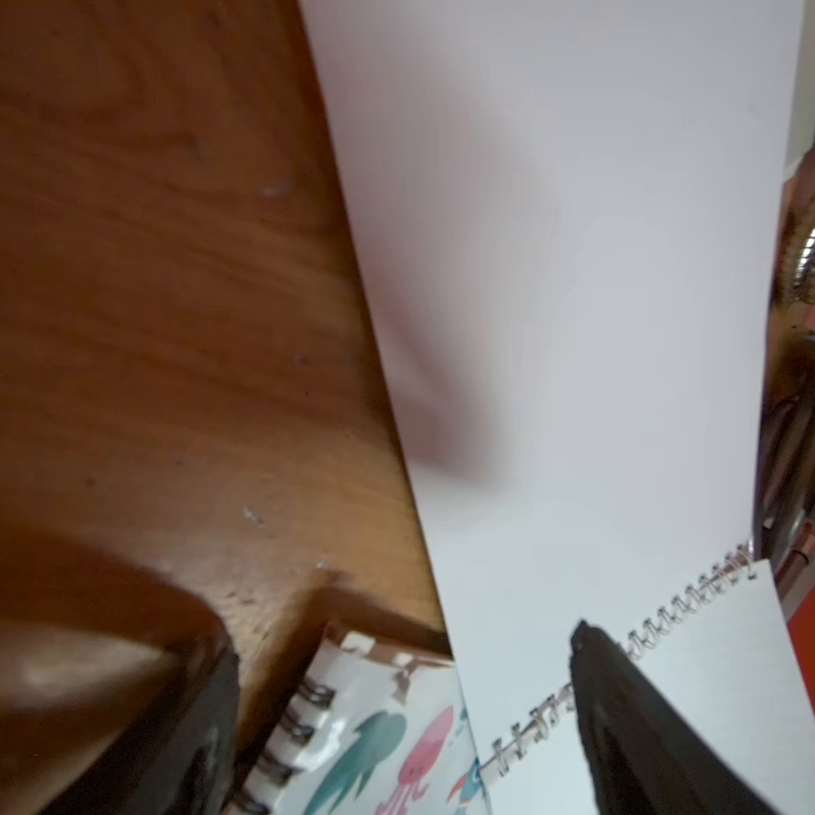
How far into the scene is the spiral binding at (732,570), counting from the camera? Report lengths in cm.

24.4 centimeters

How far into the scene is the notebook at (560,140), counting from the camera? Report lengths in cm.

10.7 centimeters

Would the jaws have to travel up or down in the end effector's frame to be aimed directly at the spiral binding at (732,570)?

down

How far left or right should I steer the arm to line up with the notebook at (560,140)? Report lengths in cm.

right: 4.1 centimeters

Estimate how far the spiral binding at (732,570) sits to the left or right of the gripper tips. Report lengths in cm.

right: 18.6 centimeters

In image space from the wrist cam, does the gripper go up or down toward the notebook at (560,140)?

up

